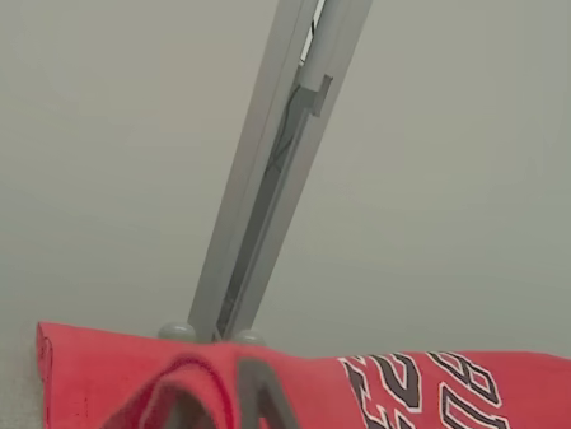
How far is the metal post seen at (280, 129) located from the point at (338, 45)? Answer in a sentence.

Between the metal post seen at (280, 129) and the point at (338, 45), the distance is 82 millimeters.

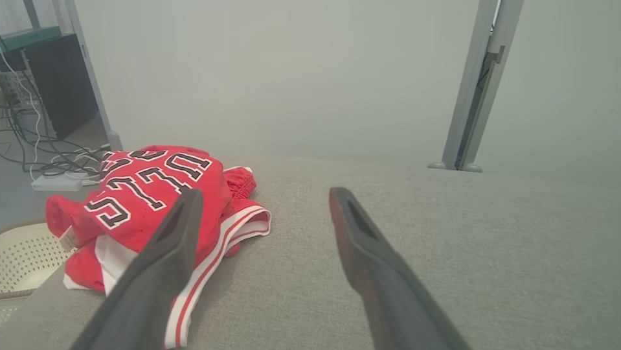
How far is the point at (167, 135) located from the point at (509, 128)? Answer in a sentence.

Between the point at (167, 135) and the point at (509, 128), the distance is 858 millimeters.

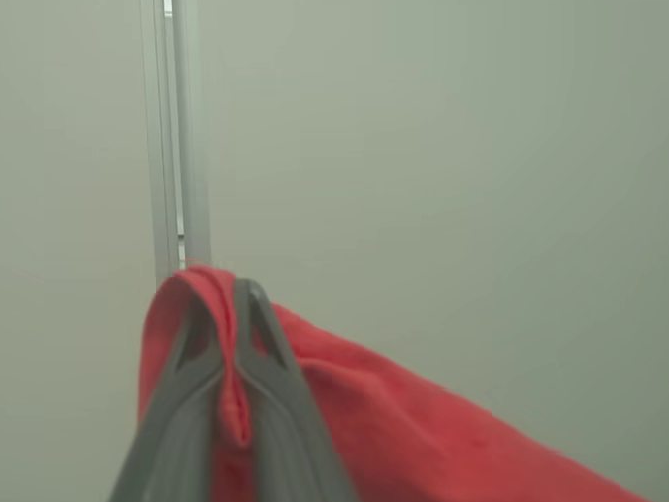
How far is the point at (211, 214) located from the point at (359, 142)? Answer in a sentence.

Between the point at (211, 214) and the point at (359, 142), the distance is 235 millimeters.

